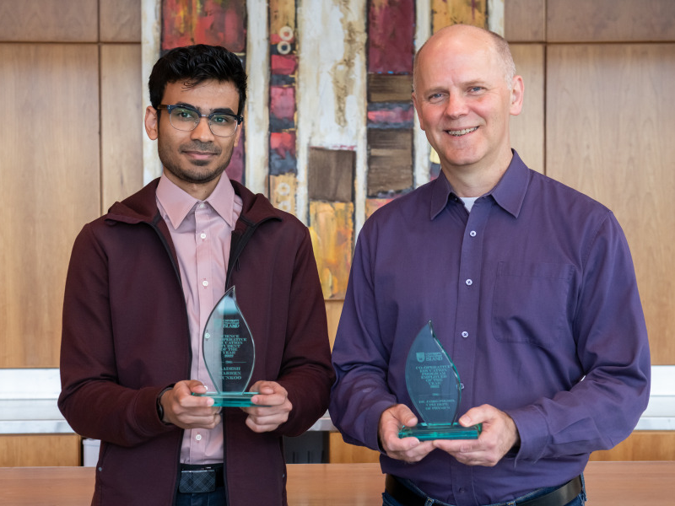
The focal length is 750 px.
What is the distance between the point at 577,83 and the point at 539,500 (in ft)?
7.93

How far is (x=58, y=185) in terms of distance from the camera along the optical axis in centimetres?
329

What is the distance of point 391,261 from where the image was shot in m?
1.54

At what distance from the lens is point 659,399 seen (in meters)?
3.33

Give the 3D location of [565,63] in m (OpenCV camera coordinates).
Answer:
(1.01, -0.84, 3.34)

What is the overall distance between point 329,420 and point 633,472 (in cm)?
111

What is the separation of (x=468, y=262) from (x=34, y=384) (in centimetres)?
250

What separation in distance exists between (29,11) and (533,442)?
2.92 meters

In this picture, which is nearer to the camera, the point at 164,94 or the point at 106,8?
the point at 164,94

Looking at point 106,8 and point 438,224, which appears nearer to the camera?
point 438,224

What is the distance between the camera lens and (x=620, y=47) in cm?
334

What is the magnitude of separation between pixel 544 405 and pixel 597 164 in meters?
2.30

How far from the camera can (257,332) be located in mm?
1596

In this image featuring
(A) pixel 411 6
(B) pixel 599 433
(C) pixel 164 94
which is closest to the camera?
(B) pixel 599 433

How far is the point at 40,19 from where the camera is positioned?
326 centimetres

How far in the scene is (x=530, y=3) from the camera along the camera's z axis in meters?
3.31

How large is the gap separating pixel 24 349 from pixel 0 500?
128cm

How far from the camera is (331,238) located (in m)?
3.23

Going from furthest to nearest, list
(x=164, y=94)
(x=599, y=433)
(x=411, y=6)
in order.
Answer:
1. (x=411, y=6)
2. (x=164, y=94)
3. (x=599, y=433)

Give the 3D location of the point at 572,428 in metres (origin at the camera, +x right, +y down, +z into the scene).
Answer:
(0.41, 0.30, 1.30)

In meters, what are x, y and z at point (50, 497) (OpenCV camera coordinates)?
(-0.82, 0.69, 2.15)

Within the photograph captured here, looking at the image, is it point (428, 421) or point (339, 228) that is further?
point (339, 228)

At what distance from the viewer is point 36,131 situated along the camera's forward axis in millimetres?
3281
